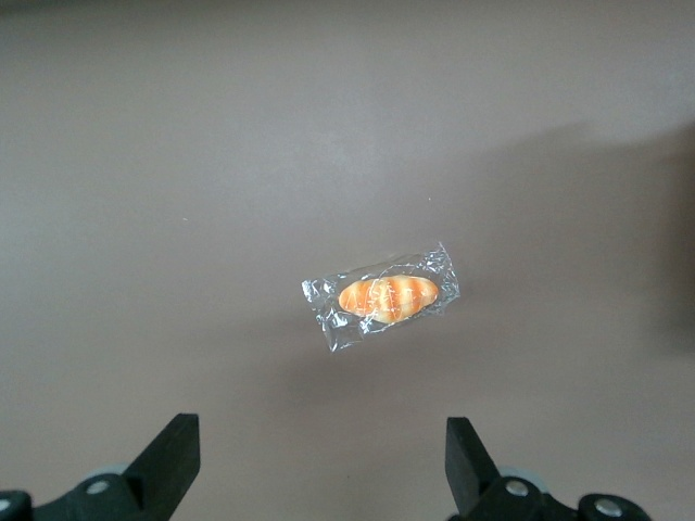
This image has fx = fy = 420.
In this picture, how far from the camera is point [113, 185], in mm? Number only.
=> 556
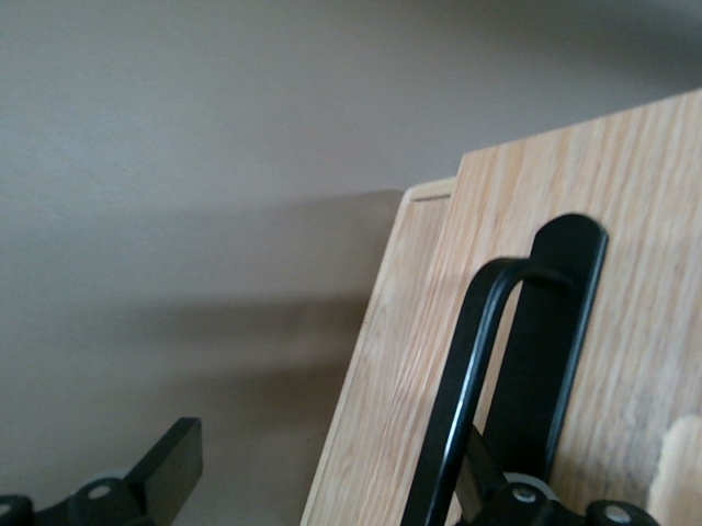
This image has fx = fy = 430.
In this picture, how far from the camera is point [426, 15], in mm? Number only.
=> 391
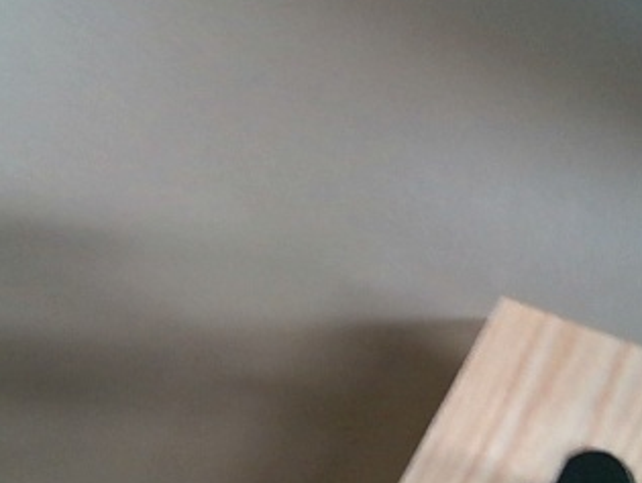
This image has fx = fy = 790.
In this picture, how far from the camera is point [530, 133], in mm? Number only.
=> 555
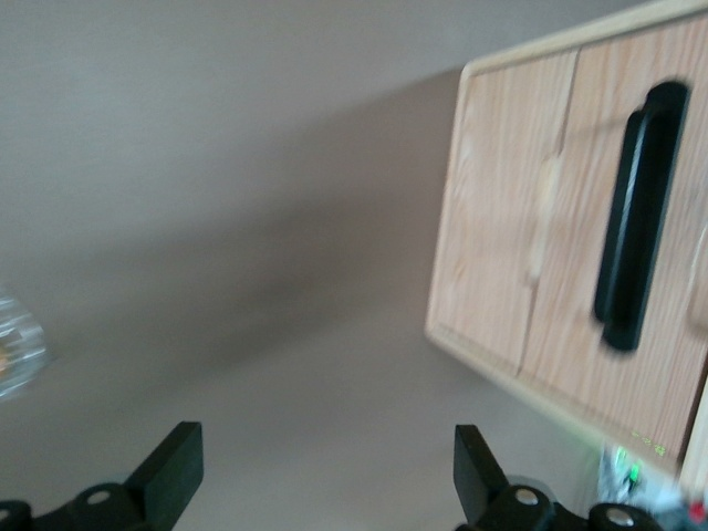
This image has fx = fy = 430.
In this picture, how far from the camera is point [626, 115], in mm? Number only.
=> 325
